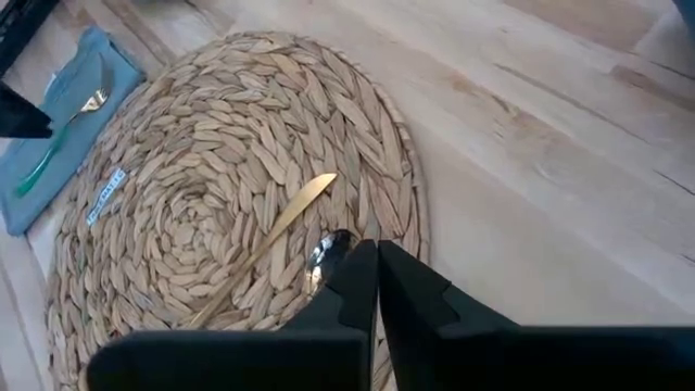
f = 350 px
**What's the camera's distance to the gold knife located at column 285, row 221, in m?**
0.251 m

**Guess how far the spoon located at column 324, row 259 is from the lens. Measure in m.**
0.230 m

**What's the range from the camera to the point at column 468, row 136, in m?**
0.232 m

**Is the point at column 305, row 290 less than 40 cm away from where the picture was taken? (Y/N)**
Y

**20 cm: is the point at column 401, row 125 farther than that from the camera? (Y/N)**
Y

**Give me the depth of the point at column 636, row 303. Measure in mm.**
178 mm

